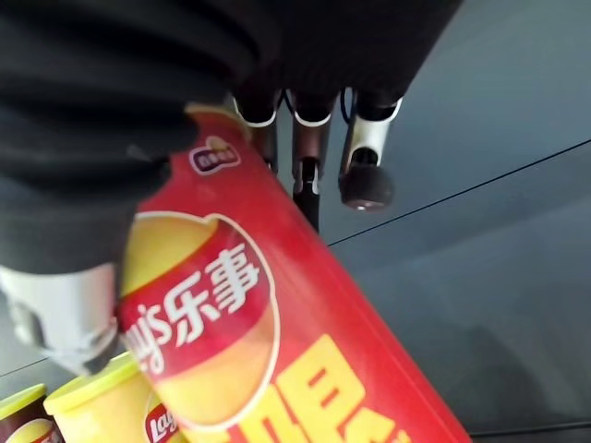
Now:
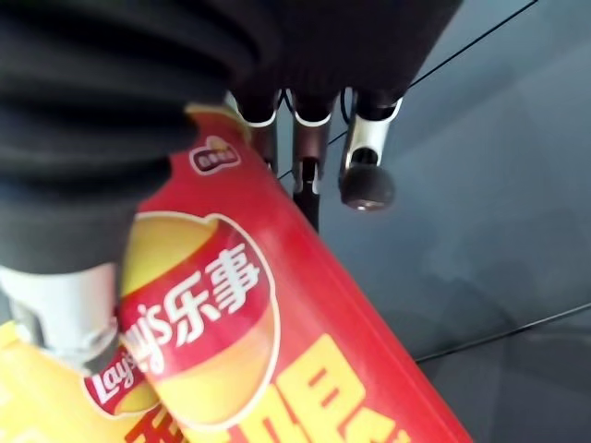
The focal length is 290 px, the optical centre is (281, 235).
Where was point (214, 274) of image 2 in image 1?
moved
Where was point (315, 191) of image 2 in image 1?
on the gripper
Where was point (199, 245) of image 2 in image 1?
moved
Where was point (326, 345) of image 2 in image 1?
moved
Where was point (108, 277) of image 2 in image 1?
on the gripper
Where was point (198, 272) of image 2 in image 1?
moved
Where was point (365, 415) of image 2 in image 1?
moved
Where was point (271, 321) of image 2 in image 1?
moved
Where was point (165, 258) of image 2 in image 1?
moved
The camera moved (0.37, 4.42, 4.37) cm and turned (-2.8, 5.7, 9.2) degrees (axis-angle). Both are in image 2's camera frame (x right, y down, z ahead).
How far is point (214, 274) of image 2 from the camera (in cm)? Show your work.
Same point in image 1: it moved, so can't triangulate
Depth by eye ≈ 7.2 cm
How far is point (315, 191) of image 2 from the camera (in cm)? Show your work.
Same point in image 1: it moves with the camera, so can't triangulate
Depth by eye ≈ 14.1 cm
